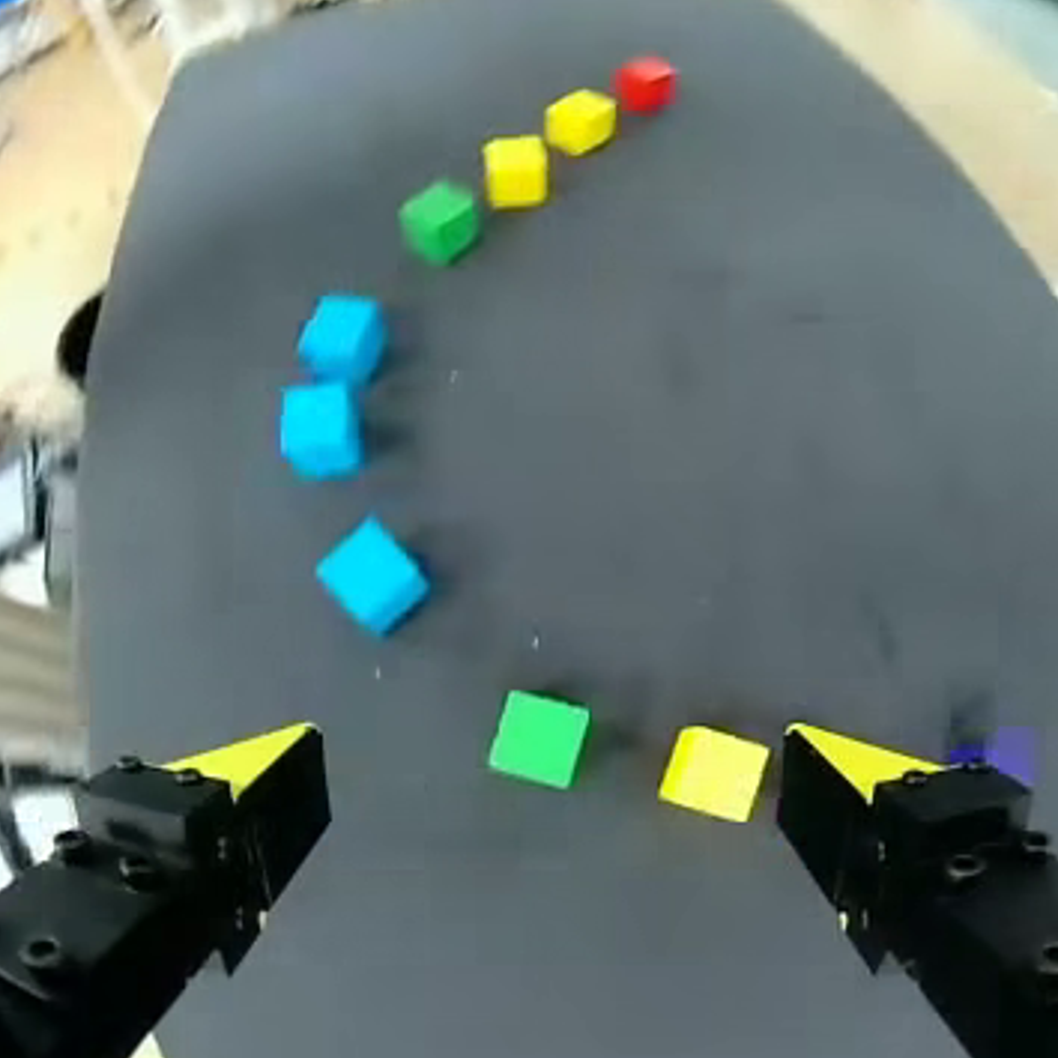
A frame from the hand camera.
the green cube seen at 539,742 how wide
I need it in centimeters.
about 3.1 centimeters
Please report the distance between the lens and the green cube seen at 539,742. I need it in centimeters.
about 21.5 centimeters
